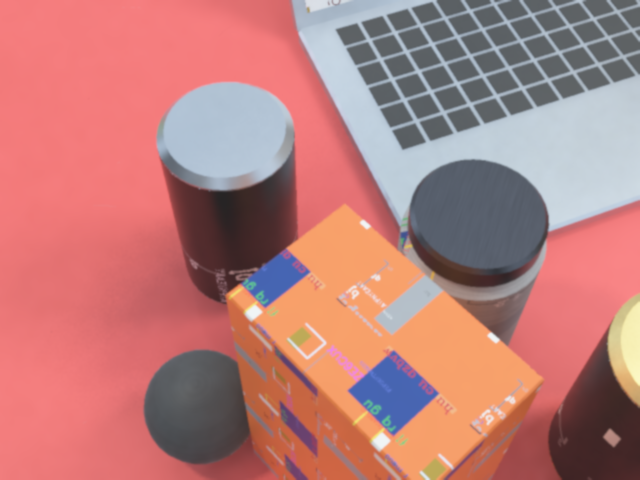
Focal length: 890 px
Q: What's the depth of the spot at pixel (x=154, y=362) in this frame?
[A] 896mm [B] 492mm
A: [B] 492mm
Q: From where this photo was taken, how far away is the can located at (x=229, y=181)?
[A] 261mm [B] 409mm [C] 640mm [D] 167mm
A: [B] 409mm
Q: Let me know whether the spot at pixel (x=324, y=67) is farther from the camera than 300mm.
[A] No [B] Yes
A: [B] Yes
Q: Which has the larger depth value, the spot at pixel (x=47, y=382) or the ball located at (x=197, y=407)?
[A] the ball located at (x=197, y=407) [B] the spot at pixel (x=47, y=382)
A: [B] the spot at pixel (x=47, y=382)
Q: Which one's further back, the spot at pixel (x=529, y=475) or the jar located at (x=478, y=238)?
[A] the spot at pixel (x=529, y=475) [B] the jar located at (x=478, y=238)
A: [A] the spot at pixel (x=529, y=475)
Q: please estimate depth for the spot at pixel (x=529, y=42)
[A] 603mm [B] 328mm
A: [A] 603mm
